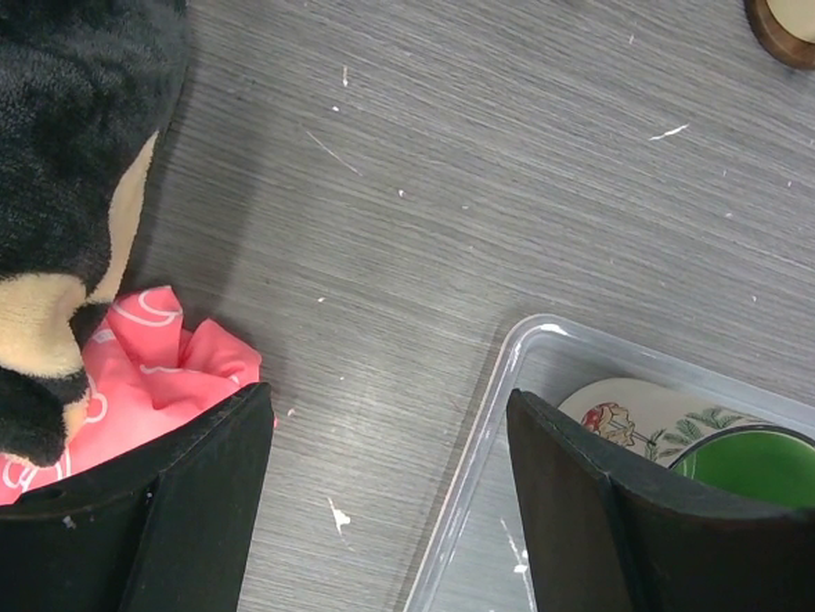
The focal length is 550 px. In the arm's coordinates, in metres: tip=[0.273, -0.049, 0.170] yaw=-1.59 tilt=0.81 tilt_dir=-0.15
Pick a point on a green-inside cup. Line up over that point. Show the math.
Green-inside cup: pixel (763, 463)
Spot straight below the gripper: (354, 342)
Gap right in the picture ≈ 0.148 m
Gap up in the picture ≈ -0.036 m
Picture right, in the arm's axes = (cos(yaw), sin(yaw)) = (cos(-1.59), sin(-1.59)) = (-0.019, -1.000)
Picture up, in the arm's axes = (-sin(yaw), cos(yaw)) = (1.000, -0.019)
Move = gap right × picture right + gap up × picture up = 0.148 × (-0.019, -1.000) + (-0.036) × (1.000, -0.019) = (-0.039, -0.147) m
Goal = tip + move = (0.273, -0.049) + (-0.039, -0.147) = (0.234, -0.196) m
Length of the move = √((-0.039)² + (-0.147)²) = 0.152 m
Already lined up (within 0.02 m)? 0.152 ≥ 0.02, so no
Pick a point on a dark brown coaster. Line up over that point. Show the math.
Dark brown coaster: pixel (793, 51)
Spot straight below the gripper: (354, 342)
Gap right in the picture ≈ 0.246 m
Gap up in the picture ≈ 0.165 m
Picture right, in the arm's axes = (cos(yaw), sin(yaw)) = (cos(-1.59), sin(-1.59)) = (-0.019, -1.000)
Picture up, in the arm's axes = (-sin(yaw), cos(yaw)) = (1.000, -0.019)
Move = gap right × picture right + gap up × picture up = 0.246 × (-0.019, -1.000) + 0.165 × (1.000, -0.019) = (0.160, -0.249) m
Goal = tip + move = (0.273, -0.049) + (0.160, -0.249) = (0.433, -0.298) m
Length of the move = √(0.160² + (-0.249)²) = 0.296 m
Already lined up (within 0.02 m)? 0.296 ≥ 0.02, so no
